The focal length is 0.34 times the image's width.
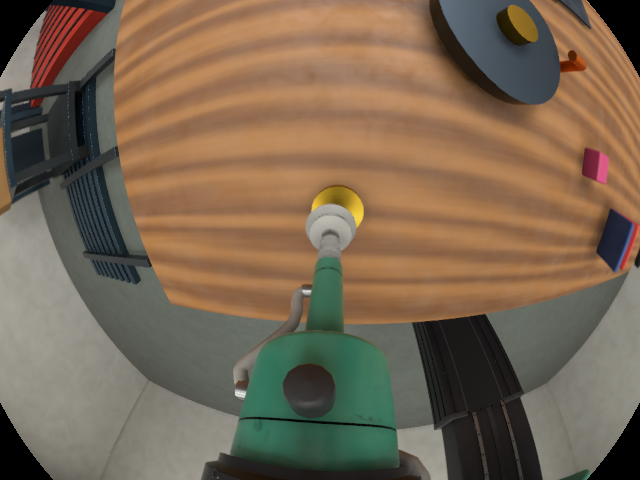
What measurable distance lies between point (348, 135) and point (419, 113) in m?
0.080

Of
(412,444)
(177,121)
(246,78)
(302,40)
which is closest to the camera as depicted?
(302,40)

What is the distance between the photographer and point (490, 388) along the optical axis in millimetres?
368

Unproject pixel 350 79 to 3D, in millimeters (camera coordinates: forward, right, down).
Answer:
(172, 30, -159)

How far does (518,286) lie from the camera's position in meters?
0.262

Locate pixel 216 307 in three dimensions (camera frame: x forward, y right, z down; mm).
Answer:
(342, -184, 120)

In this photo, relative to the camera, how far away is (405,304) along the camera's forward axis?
0.964ft

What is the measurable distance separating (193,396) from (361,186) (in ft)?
17.577

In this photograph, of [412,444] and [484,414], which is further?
[412,444]

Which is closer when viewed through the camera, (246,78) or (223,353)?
(246,78)

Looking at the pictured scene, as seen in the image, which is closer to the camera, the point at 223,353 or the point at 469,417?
the point at 469,417

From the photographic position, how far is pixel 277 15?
0.452 feet

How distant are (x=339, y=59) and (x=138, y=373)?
6.863 metres

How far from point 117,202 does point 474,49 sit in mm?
2096

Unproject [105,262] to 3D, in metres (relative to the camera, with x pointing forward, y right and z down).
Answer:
(1.465, -2.255, 0.237)

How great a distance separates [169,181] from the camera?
0.239 meters

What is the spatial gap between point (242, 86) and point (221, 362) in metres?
2.639

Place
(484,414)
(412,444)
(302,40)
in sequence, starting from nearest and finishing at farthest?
(302,40) → (484,414) → (412,444)

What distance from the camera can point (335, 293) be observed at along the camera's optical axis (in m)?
0.105

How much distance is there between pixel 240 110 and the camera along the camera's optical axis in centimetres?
19.4

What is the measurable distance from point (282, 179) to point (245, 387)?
0.204 metres

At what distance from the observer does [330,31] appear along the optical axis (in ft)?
0.481

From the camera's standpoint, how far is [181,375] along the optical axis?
8.638 feet
